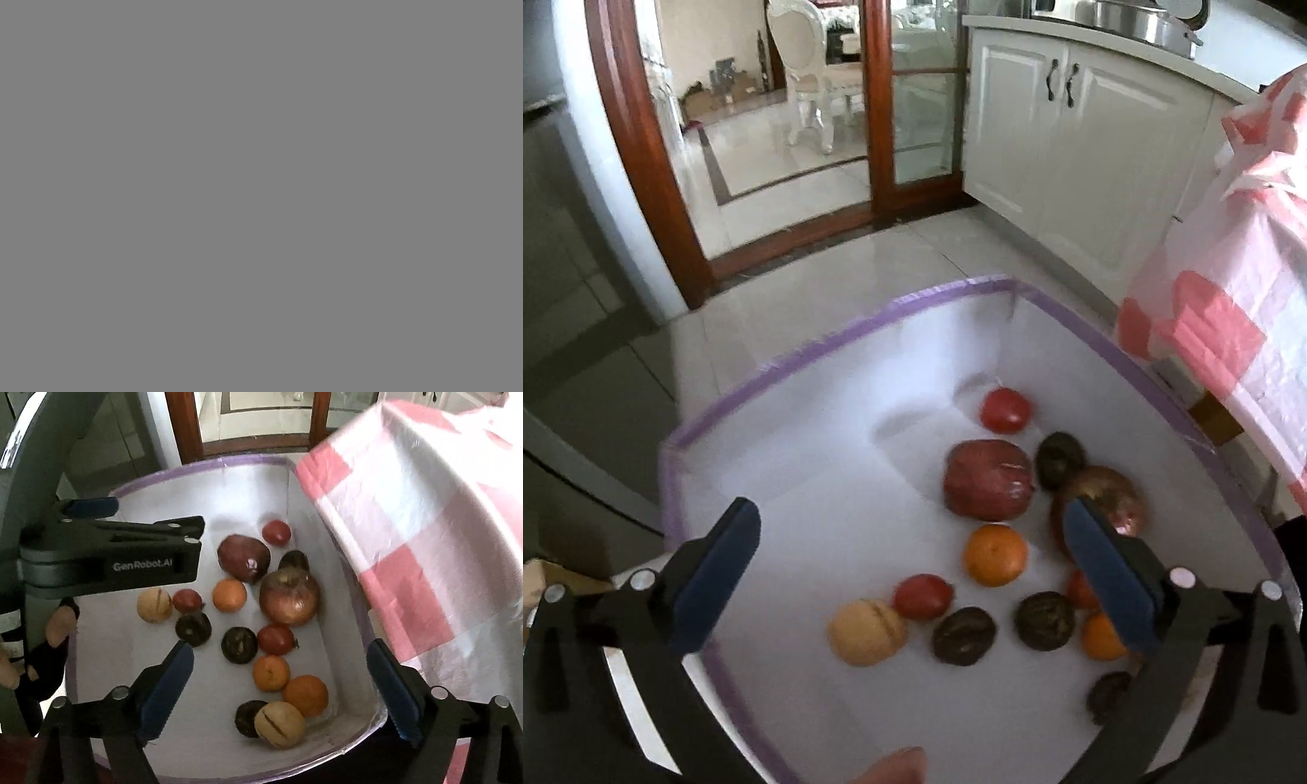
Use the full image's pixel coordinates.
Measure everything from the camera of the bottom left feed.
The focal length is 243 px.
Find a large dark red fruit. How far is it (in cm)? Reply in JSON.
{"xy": [243, 559], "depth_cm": 27.6}
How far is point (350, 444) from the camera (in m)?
0.138
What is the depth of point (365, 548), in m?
0.132
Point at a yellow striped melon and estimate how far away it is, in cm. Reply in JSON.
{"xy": [280, 724], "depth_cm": 17.7}
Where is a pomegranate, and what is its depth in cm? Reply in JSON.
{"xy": [290, 598], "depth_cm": 24.0}
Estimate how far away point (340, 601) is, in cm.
21.4
